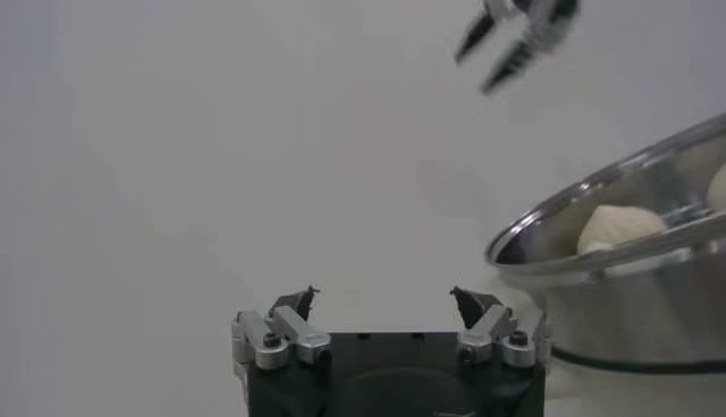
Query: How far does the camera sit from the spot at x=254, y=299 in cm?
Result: 59.0 cm
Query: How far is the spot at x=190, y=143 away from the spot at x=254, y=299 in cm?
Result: 26.9 cm
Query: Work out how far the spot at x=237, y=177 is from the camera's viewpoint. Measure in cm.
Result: 59.4 cm
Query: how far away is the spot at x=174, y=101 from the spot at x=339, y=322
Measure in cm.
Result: 44.1 cm
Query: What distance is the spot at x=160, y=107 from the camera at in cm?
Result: 59.1 cm
